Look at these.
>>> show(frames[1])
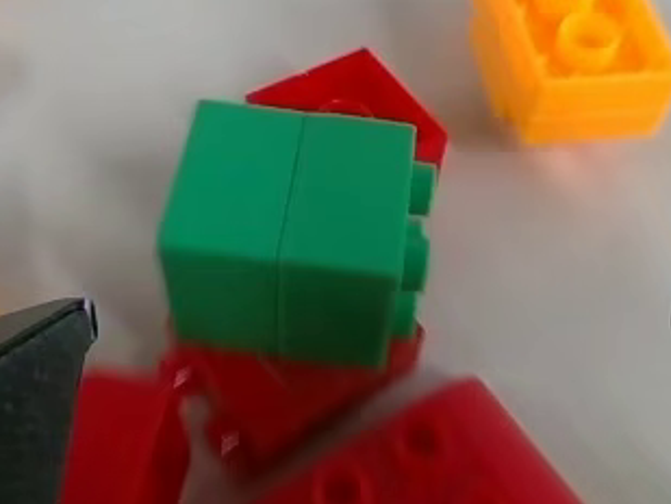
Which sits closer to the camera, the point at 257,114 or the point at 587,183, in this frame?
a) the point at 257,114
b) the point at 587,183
a
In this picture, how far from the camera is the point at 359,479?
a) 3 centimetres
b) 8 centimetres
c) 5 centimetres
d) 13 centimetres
d
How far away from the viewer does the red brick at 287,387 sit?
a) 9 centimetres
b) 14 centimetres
b
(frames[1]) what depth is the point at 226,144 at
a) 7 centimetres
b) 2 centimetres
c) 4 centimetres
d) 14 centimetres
d
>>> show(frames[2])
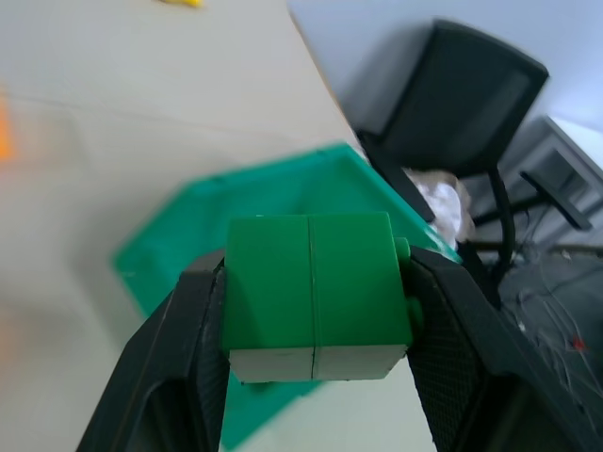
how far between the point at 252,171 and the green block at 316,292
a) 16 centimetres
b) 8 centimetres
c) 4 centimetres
a
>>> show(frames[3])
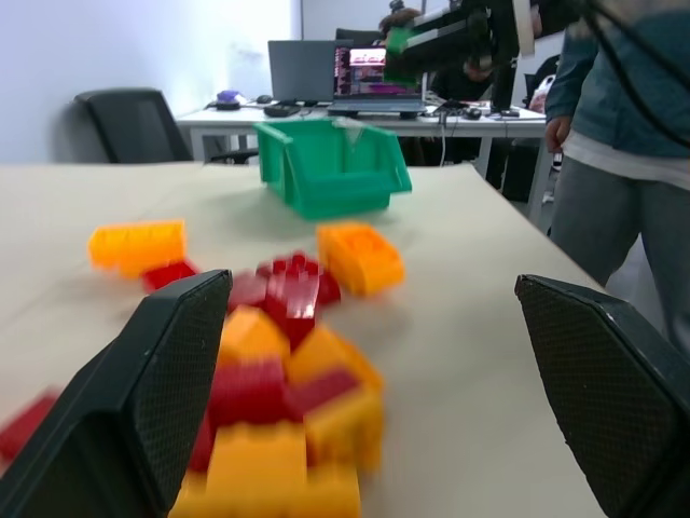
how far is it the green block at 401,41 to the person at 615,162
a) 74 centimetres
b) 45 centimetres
a
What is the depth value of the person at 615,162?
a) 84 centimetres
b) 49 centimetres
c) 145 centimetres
a
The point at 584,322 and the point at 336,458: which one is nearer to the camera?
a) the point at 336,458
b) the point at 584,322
b
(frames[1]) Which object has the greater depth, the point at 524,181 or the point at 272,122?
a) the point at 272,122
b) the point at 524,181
b
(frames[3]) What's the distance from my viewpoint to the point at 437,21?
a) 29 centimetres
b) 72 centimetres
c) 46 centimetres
a
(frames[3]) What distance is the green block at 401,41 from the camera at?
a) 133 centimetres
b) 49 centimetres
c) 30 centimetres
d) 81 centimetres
c
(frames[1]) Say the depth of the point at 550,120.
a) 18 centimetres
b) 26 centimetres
a
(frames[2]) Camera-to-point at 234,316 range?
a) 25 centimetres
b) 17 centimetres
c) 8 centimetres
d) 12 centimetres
c
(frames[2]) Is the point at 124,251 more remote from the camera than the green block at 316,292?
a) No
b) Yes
b
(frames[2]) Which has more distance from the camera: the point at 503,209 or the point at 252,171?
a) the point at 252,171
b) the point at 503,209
b
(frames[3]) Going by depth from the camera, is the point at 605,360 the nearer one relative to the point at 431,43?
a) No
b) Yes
b
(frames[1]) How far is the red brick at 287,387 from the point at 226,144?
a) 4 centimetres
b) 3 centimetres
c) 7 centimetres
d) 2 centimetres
a
